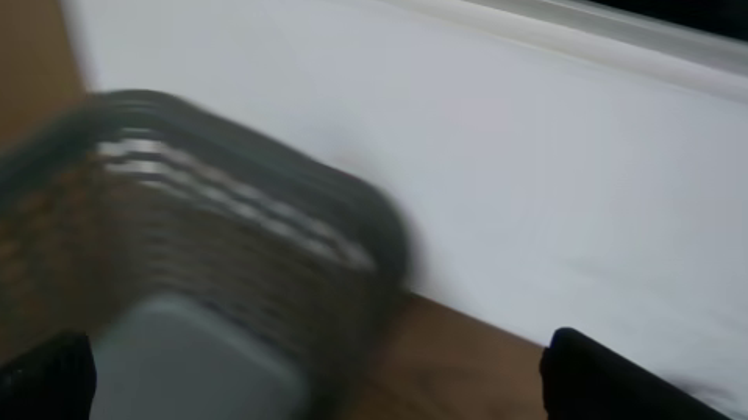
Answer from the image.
Tell me whether the jaws would still fall short of the basket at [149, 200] once pushed 20 cm along their axis. True or false?
true

Left or right: which way must the jaws travel to line up with the basket?
left

